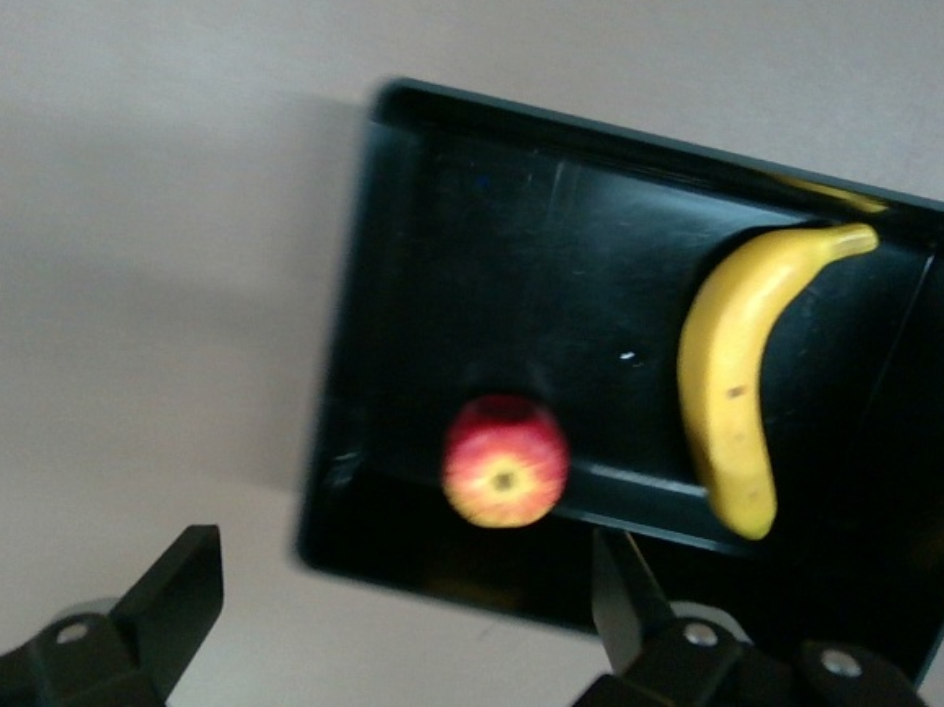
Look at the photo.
Suppose a light puff of air blows the banana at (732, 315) slightly toward the camera's right. Do the banana and the apple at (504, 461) end up further apart or closer together? further apart
If you stood opposite the camera facing the lens, which side is the banana on, right or left? left
